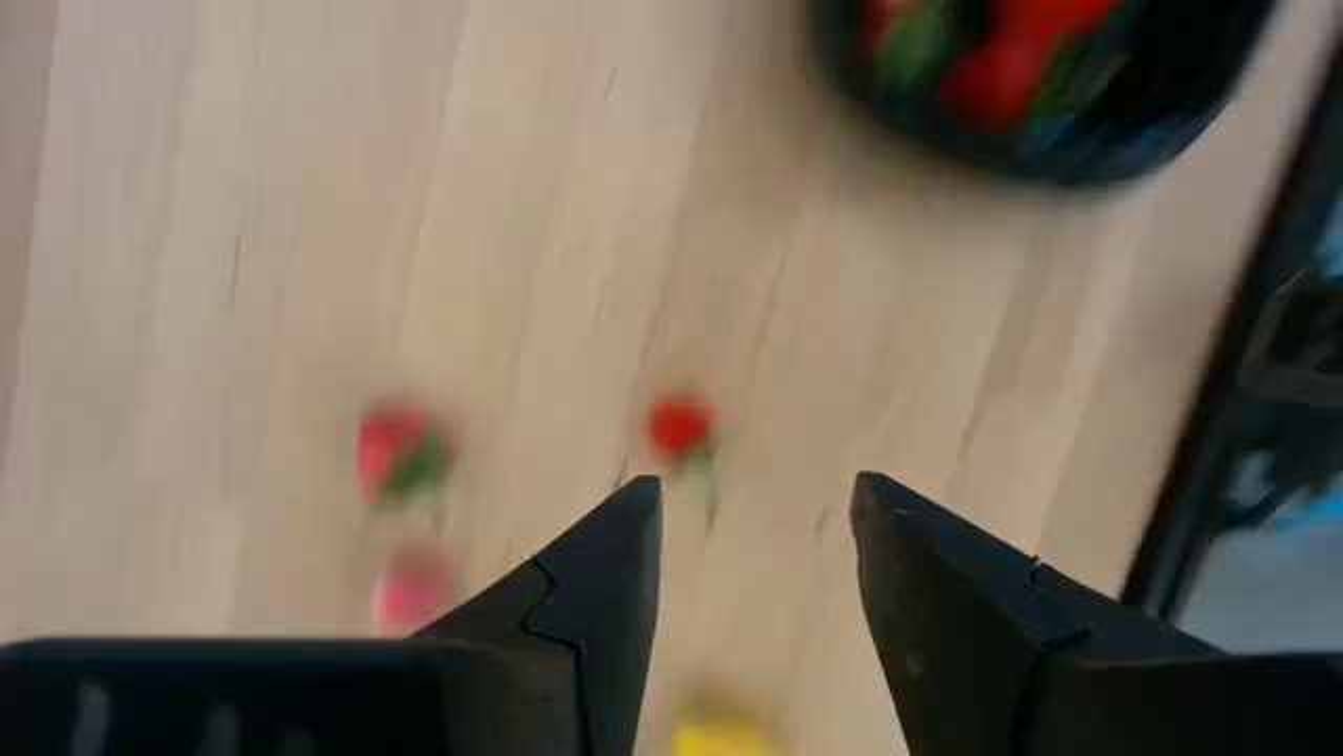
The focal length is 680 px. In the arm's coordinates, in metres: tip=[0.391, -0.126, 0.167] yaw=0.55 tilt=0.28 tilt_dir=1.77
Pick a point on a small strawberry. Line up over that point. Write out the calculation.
Small strawberry: pixel (676, 427)
Spot straight below the gripper: (663, 392)
Offset right in the image ≈ 0.006 m
Offset up in the image ≈ -0.014 m
Image right, in the arm's axes = (cos(yaw), sin(yaw)) = (cos(0.55), sin(0.55)) = (0.853, 0.523)
Image up, in the arm's axes = (-sin(yaw), cos(yaw)) = (-0.523, 0.853)
Move = offset right × image right + offset up × image up = 0.006 × (0.853, 0.523) + (-0.014) × (-0.523, 0.853) = (0.012, -0.009) m
Target = tip + move = (0.391, -0.126) + (0.012, -0.009) = (0.403, -0.135) m
Distance to move = √(0.012² + (-0.009)²) = 0.015 m
Already lined up (within 0.02 m)? 0.015 < 0.02, so yes
